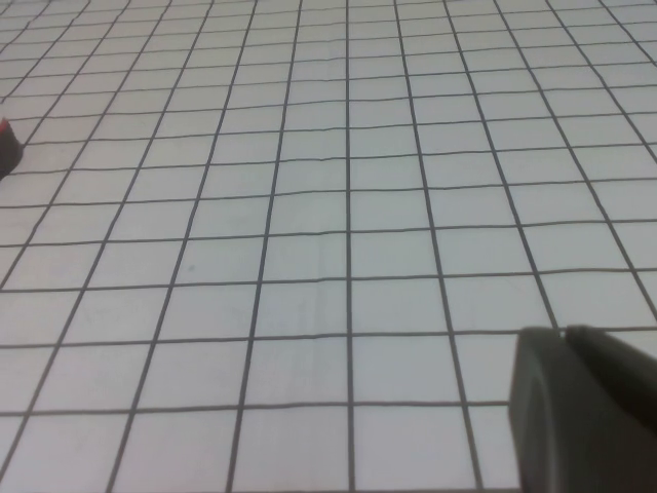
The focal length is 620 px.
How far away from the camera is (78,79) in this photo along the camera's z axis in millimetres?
549

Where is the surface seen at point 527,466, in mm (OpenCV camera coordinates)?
(36, 37, 109)

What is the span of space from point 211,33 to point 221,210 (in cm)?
29.5

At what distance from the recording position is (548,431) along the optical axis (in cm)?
9.1

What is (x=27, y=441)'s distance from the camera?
269mm

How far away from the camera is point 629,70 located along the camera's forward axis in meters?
0.483

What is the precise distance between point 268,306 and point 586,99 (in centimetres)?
29.4

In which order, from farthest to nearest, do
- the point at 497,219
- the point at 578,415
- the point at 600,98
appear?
the point at 600,98 → the point at 497,219 → the point at 578,415

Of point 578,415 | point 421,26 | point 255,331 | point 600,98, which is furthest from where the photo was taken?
point 421,26

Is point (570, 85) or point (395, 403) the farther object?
point (570, 85)

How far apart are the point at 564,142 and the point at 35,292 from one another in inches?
13.32

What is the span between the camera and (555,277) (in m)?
0.317

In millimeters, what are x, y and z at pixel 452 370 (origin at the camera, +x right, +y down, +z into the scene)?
(59, 52, 278)

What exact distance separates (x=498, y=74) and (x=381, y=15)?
0.164m

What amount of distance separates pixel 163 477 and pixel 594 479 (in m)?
0.214

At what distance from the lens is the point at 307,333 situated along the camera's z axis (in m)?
0.301

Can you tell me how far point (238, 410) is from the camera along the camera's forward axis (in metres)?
0.271

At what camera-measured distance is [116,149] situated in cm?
45.3

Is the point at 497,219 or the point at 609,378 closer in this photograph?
the point at 609,378

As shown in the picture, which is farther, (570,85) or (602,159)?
(570,85)

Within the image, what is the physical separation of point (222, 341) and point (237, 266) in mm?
55

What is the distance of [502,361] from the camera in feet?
0.919

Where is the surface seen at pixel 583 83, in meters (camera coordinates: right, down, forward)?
(0.199, -0.128, 0.472)
